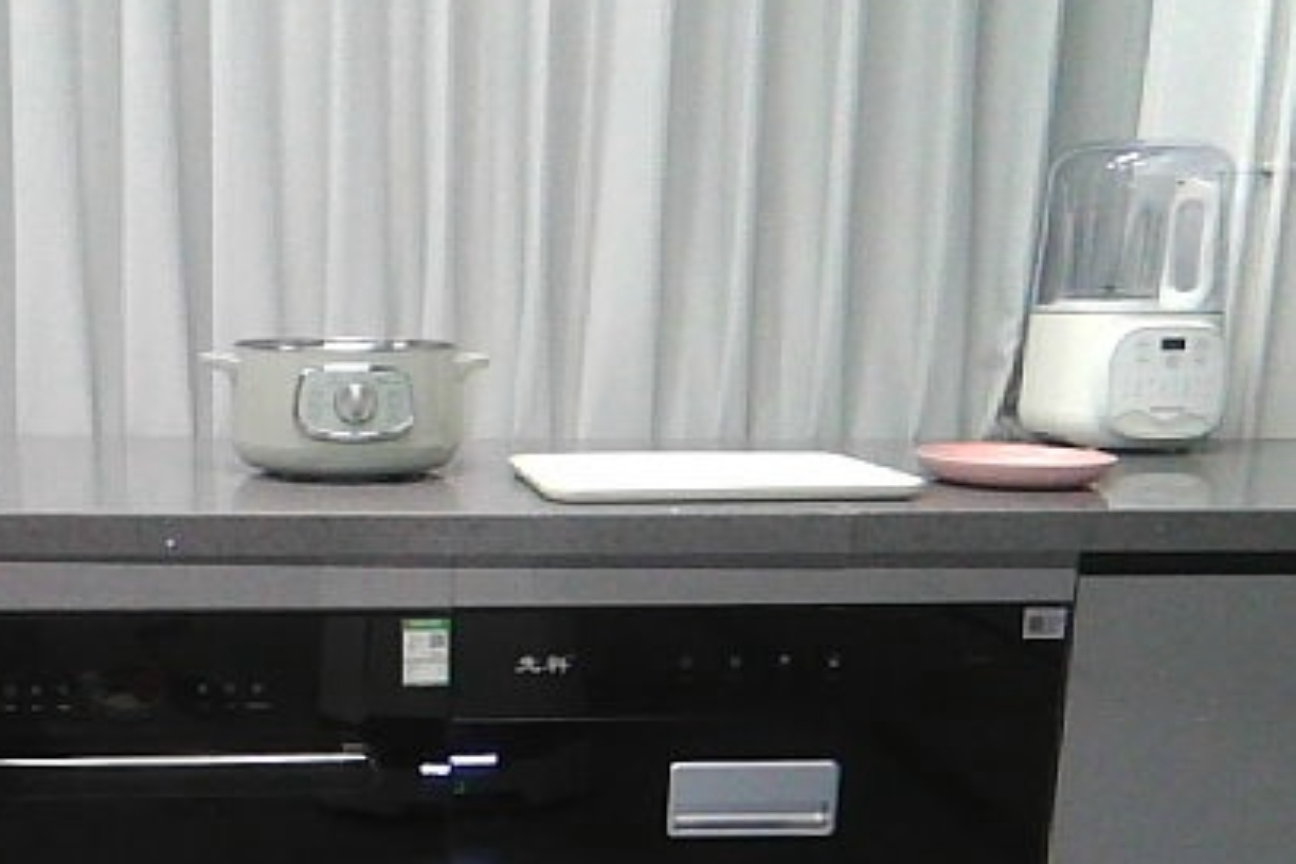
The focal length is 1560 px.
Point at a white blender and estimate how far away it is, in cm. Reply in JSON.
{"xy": [1122, 293], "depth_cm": 189.1}
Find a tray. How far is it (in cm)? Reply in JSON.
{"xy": [719, 478], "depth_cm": 160.1}
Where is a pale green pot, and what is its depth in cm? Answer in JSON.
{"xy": [344, 405], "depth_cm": 152.3}
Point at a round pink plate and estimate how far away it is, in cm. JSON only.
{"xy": [1011, 465], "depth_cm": 153.5}
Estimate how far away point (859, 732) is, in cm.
148.1
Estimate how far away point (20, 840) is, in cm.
144.0
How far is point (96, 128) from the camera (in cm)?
192.5
